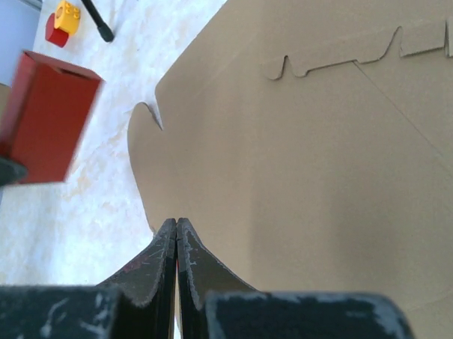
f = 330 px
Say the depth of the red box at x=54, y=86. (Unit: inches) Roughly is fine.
11 in
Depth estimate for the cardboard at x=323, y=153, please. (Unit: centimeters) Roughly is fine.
24 cm
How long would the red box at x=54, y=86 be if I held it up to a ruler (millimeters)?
123 mm
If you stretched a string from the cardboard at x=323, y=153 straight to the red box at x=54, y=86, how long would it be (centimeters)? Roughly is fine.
24 cm
